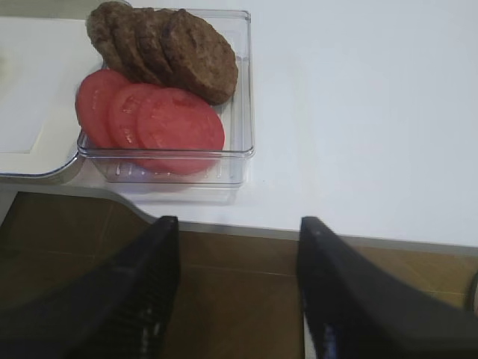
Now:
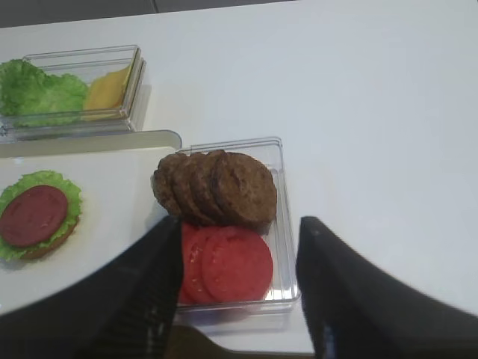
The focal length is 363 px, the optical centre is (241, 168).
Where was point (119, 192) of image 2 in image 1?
[48, 57]
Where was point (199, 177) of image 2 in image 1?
[148, 24]
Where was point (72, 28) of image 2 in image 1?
out of view
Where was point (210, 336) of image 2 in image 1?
[139, 204]
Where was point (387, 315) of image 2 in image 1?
on the gripper
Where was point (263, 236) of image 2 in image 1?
[216, 114]
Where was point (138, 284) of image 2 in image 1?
on the gripper
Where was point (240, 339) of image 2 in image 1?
[175, 210]
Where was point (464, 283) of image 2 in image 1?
[434, 175]
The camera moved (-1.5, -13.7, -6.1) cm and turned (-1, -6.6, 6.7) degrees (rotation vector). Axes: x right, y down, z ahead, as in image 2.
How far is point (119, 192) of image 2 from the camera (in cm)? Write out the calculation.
In image 1: (48, 57)
Lens distortion: small
Without the rotation = (48, 57) rotated by (1, 6.6, -6.7) degrees = (87, 76)
Parallax in y = 76 - 192 = -116 px
Pixels from centre = 76 - 168 = -92 px
Depth = (focal length × move down - pixels from centre × move ahead) / parallax = (363 × (-13.7) - (-92) × (-6.1)) / (-116) = (-4973.1 - 561.2) / (-116) = -5534.3 / (-116) = 47.7 cm
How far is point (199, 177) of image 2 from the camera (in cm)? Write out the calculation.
In image 1: (148, 24)
Lens distortion: small
Without the rotation = (148, 24) rotated by (1, 6.6, -6.7) degrees = (175, 30)
Parallax in y = 30 - 177 = -147 px
Pixels from centre = 30 - 168 = -138 px
Depth = (focal length × move down - pixels from centre × move ahead) / parallax = (363 × (-13.7) - (-138) × (-6.1)) / (-147) = (-4973.1 - 841.8) / (-147) = -5814.9 / (-147) = 39.6 cm
